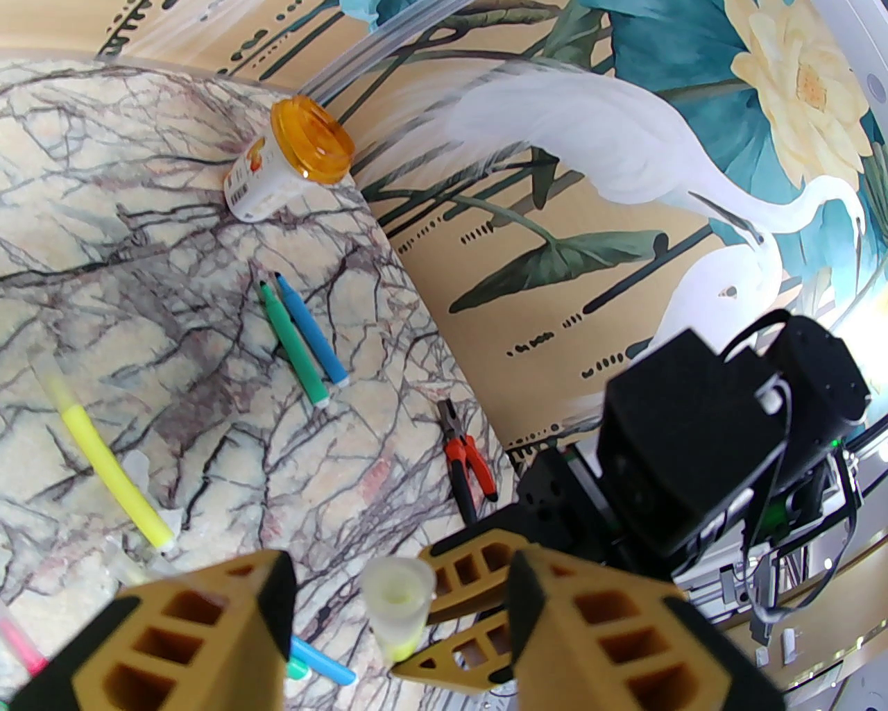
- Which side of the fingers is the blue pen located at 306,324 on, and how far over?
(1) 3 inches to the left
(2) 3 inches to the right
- 1
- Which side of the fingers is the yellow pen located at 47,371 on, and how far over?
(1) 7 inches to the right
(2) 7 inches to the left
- 2
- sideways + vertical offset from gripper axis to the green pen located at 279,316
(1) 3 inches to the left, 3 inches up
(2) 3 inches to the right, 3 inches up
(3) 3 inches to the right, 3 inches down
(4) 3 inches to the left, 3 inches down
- 4
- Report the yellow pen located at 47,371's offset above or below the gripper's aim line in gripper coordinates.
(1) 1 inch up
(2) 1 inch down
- 2
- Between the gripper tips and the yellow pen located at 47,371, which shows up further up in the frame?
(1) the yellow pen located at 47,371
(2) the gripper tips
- 1
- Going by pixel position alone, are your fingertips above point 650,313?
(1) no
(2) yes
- 1
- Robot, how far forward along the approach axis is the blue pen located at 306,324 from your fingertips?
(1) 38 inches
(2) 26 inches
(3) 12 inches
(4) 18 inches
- 3
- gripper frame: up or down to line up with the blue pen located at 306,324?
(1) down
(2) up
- 1
